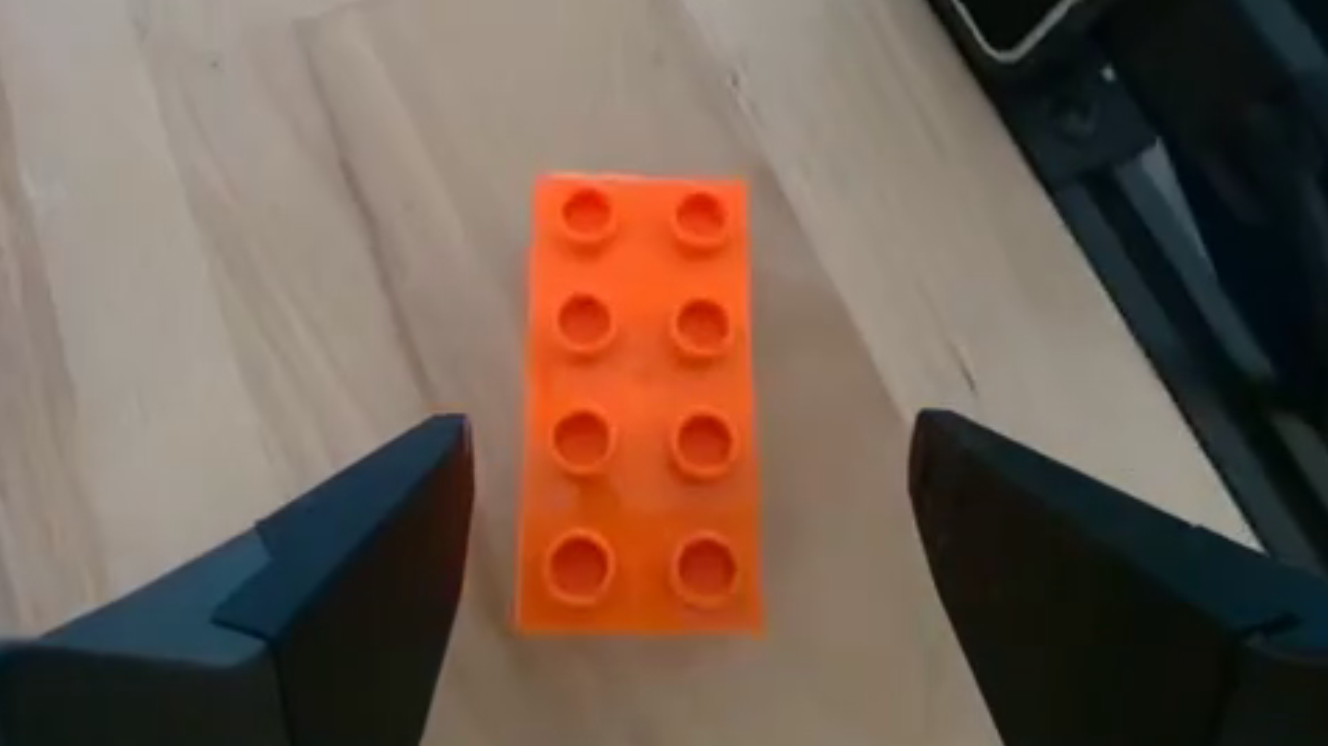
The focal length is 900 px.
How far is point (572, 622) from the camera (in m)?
0.113
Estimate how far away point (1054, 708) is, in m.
0.078
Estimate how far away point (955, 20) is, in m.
0.170
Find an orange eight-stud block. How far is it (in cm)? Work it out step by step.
Location: (644, 403)
Edge pixels: (637, 176), (637, 633)
Size in the image = 633 − 176 = 457 px
True size ≈ 6.2 cm
Depth = focal length × true size ÷ size in the image = 900 × 6.2 ÷ 457 = 12.2 cm
